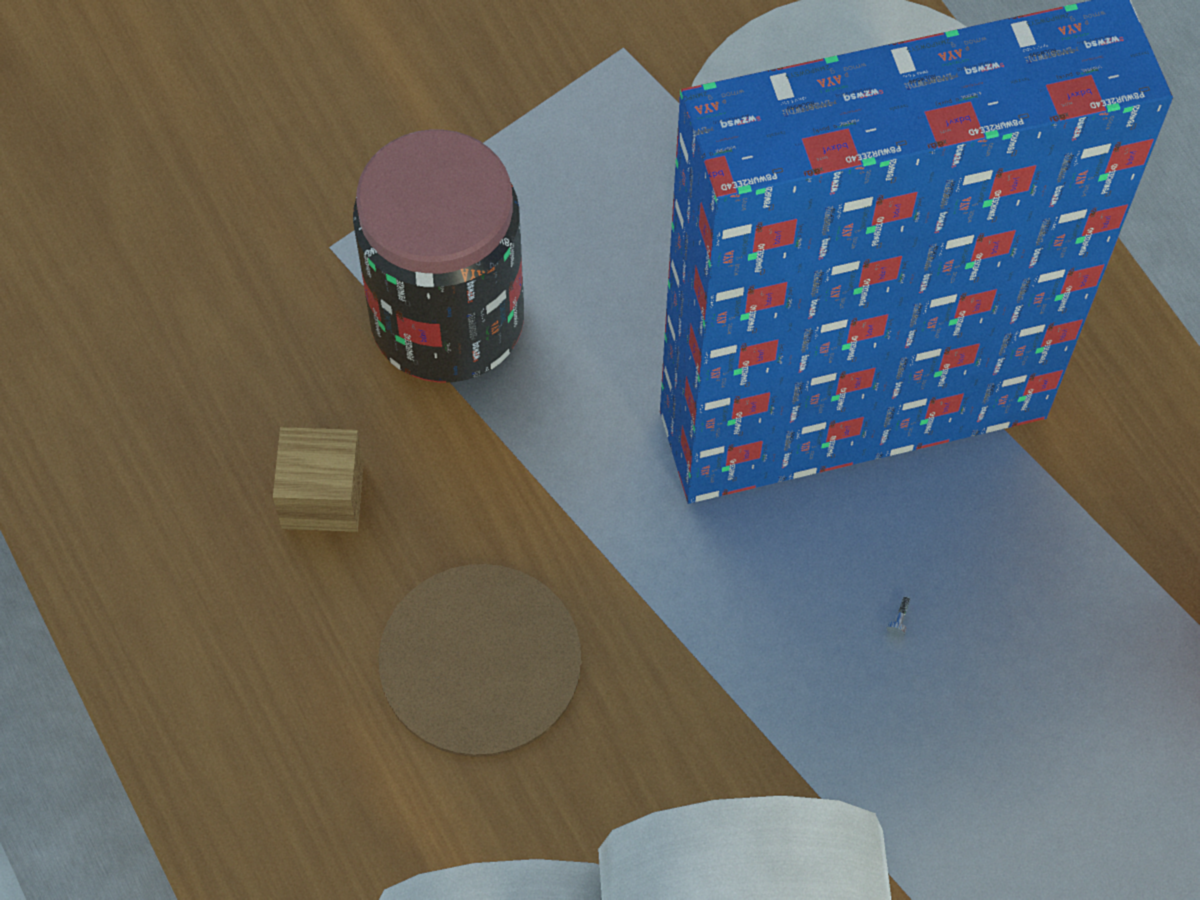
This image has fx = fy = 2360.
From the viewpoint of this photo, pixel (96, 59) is 132.4 cm away.
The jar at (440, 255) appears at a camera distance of 112.3 cm.
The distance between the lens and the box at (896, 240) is 101.1 cm.
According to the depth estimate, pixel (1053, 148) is 97.5 cm from the camera.
